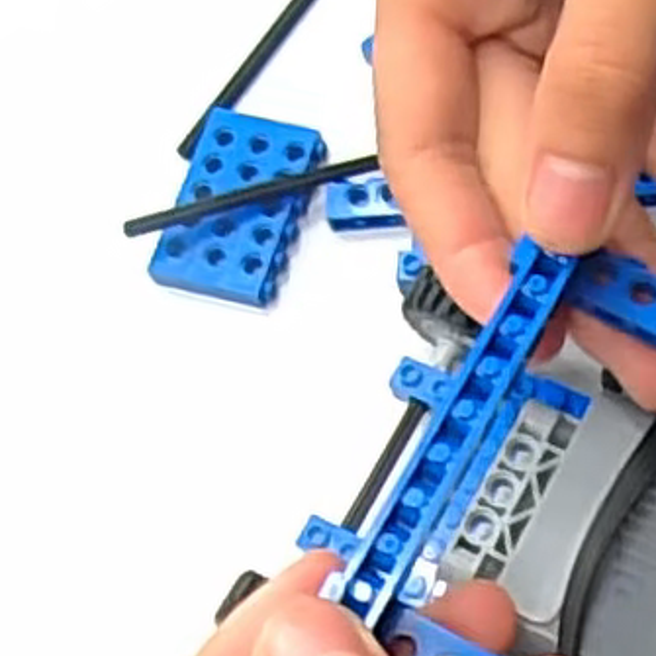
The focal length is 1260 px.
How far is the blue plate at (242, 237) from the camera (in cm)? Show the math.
Edge pixels: (267, 118), (204, 296)
Real size ~ 4.8 cm
Size in pixels = sqrt((267 - 204)**2 + (296 - 118)**2) = 189 px
Distance from the camera = focal length * real size / size in pixels = 1260 * 4.8 / 189 = 32.0 cm
